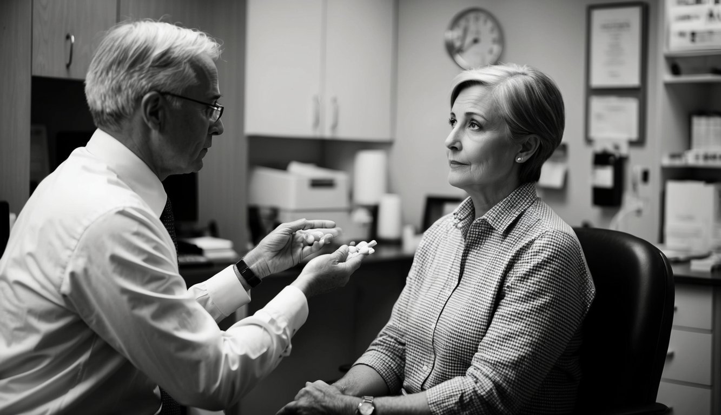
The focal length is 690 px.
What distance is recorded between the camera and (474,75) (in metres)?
1.64

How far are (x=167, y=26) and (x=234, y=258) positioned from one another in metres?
1.79

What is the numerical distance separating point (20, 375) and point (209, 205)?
2.10 m

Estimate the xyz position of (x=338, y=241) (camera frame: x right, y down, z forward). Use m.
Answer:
(-0.12, 0.18, 3.72)

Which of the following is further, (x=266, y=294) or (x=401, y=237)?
(x=401, y=237)

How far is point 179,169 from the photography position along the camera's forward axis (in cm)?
134

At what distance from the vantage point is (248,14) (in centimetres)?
322

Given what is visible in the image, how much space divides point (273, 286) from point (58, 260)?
6.64ft

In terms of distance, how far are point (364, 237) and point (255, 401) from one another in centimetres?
111

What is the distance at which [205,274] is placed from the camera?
2729mm

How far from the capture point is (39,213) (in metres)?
1.18

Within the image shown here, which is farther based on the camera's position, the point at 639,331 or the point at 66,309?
the point at 639,331

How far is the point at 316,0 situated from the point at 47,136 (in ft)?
4.88

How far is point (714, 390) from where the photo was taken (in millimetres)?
2570

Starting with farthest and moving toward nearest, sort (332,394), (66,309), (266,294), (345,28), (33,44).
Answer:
(345,28) > (266,294) > (33,44) > (332,394) > (66,309)

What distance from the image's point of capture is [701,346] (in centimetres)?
259

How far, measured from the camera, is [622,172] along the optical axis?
3.36 meters

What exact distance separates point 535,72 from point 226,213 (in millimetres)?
1989

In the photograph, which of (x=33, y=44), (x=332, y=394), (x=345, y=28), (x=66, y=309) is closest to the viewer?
(x=66, y=309)

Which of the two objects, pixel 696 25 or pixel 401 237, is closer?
pixel 696 25

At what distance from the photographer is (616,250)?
64.9 inches

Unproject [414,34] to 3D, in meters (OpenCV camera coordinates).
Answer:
(0.31, -1.00, 4.00)

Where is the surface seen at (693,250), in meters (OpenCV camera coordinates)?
(1.46, 0.19, 3.03)
